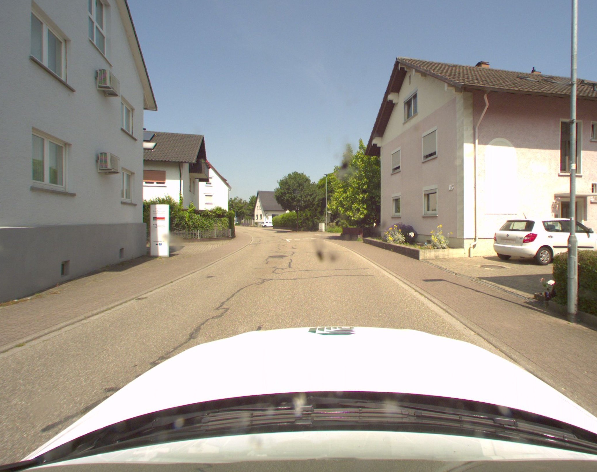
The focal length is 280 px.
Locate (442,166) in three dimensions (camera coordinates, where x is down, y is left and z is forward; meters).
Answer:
(-2.99, -6.33, 11.53)

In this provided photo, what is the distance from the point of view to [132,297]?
651 centimetres

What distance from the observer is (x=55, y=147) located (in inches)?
316

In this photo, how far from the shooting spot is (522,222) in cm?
858

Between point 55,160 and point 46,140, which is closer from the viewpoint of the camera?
point 46,140

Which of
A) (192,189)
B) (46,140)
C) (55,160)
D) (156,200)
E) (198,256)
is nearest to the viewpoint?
(46,140)

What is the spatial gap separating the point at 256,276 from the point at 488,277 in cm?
628

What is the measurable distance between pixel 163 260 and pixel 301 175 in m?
27.1

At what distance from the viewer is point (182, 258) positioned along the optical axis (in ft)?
42.6

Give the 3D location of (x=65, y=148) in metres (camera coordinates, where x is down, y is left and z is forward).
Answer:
(-2.31, 6.12, 8.07)

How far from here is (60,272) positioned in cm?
758

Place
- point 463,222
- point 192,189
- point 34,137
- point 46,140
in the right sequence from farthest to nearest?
point 192,189, point 463,222, point 46,140, point 34,137

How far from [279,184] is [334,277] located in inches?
1247

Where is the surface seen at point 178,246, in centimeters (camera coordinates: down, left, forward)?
(65, 780, 1970)

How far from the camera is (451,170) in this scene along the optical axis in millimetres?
10918

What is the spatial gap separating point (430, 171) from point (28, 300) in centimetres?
1371

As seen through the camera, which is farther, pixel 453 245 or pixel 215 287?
pixel 453 245

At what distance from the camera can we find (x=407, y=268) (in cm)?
855

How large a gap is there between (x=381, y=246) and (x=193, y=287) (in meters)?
10.1

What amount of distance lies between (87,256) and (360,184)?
50.1 ft

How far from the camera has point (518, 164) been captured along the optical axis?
10.3 m

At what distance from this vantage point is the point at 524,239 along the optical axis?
8.23 metres

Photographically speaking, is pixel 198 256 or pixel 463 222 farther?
pixel 198 256
